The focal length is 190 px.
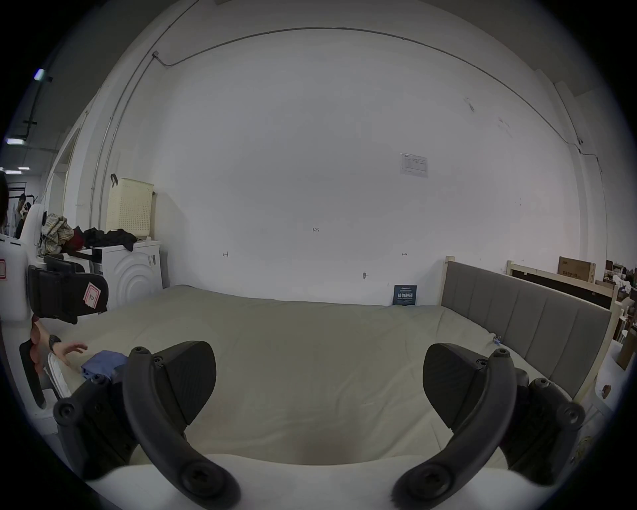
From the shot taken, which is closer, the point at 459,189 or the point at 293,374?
the point at 293,374

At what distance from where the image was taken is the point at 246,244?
1.236 metres

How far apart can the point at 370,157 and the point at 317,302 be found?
3.447 ft

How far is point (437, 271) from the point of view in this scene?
119.0cm

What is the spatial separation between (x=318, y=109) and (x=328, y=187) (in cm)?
63.2

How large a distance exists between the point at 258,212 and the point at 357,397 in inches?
45.76

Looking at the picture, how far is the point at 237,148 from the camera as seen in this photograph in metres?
1.170

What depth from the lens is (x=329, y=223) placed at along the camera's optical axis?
3.928 ft

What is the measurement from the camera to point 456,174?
1107mm

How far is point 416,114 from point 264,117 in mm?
1173

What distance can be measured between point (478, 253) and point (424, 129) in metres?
1.064

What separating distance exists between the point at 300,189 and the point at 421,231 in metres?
0.868

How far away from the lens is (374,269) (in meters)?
1.213

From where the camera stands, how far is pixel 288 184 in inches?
46.61

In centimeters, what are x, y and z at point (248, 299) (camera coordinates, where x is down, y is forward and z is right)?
(28.3, 113.2, -44.5)

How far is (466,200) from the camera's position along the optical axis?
112.3cm

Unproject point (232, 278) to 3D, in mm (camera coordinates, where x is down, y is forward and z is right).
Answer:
(169, 1264, -622)

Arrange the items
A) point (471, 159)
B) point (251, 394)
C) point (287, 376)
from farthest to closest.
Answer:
point (471, 159)
point (287, 376)
point (251, 394)

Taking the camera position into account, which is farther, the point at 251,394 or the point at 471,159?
the point at 471,159

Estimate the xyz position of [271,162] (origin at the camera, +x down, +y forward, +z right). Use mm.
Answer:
(-638, 1173, -326)

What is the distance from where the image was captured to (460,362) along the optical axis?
54 mm

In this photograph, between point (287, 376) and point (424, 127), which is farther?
point (424, 127)

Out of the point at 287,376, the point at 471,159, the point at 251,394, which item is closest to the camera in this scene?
the point at 251,394
